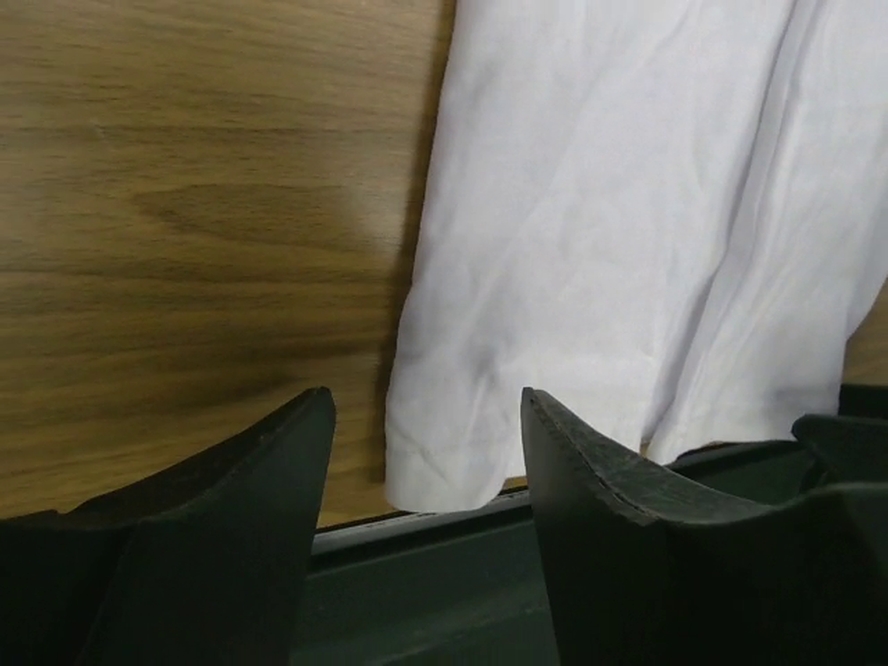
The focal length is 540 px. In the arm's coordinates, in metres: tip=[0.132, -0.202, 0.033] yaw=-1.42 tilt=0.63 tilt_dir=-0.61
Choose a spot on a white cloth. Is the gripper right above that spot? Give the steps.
White cloth: at (590, 176)
Going straight down, the gripper lands at: (393, 362)
Offset right in the picture ≈ 0.068 m
Offset up in the picture ≈ 0.051 m
Picture right, in the arm's axes = (cos(yaw), sin(yaw)) = (cos(-1.42), sin(-1.42)) = (0.150, -0.989)
Picture up, in the arm's axes = (-sin(yaw), cos(yaw)) = (0.989, 0.150)
Move = offset right * picture right + offset up * picture up = 0.068 * (0.150, -0.989) + 0.051 * (0.989, 0.150) = (0.061, -0.060) m
Target = tip + move = (0.132, -0.202) + (0.061, -0.060) = (0.193, -0.262) m
Length of the move = sqrt(0.061^2 + (-0.060)^2) = 0.086 m
Lined up (within 0.02 m)? 0.086 >= 0.02, so no
